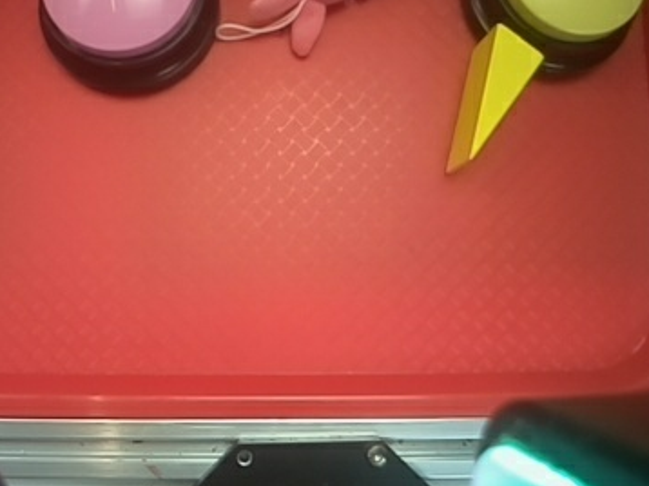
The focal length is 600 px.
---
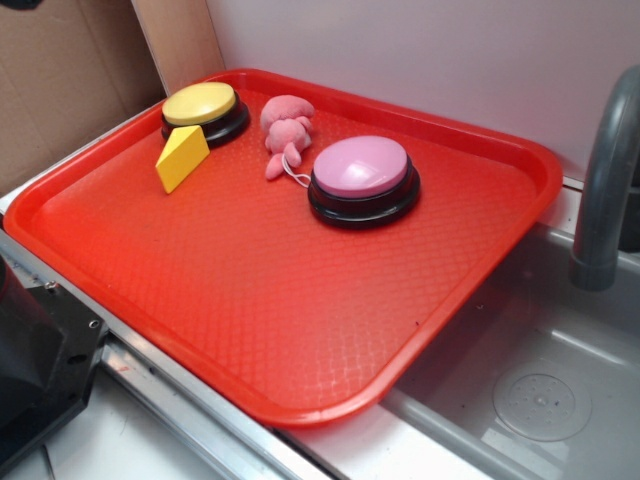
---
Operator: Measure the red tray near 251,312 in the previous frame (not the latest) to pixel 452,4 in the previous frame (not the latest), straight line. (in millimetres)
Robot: 187 millimetres
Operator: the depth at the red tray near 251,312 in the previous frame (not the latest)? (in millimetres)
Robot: 286 millimetres
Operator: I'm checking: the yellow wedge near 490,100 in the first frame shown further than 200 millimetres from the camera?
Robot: yes
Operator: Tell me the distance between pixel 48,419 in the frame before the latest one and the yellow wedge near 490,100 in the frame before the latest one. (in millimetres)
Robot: 254 millimetres
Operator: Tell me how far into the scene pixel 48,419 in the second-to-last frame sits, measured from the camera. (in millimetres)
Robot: 267 millimetres
